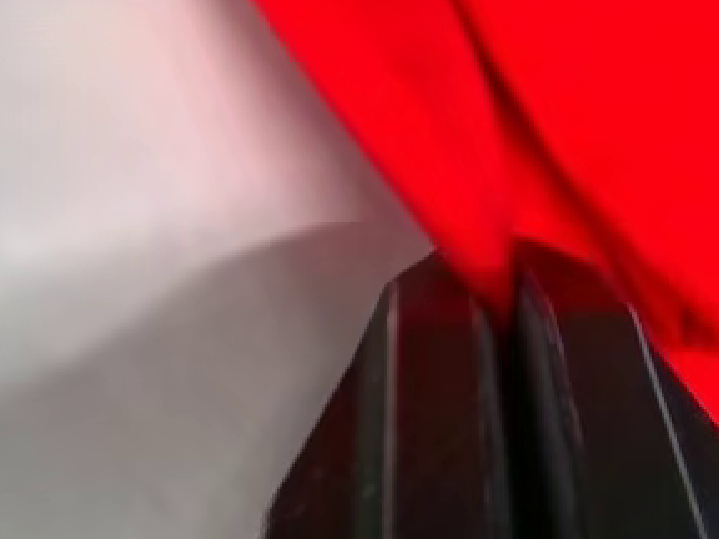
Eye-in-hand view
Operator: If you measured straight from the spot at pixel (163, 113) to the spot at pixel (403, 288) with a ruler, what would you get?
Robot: 28 millimeters
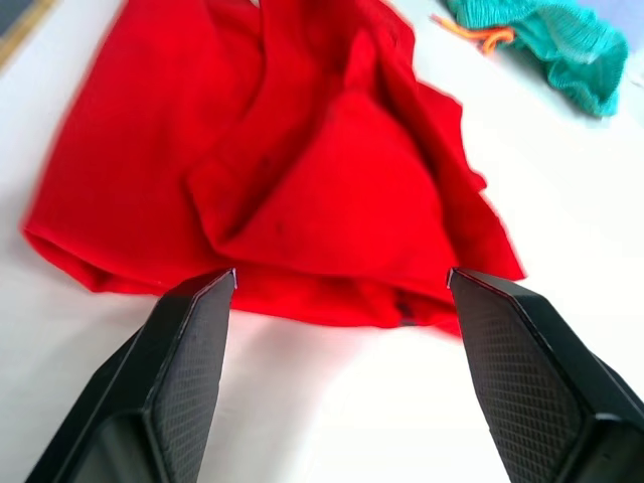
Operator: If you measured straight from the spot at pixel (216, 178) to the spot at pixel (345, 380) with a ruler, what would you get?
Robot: 87 millimeters
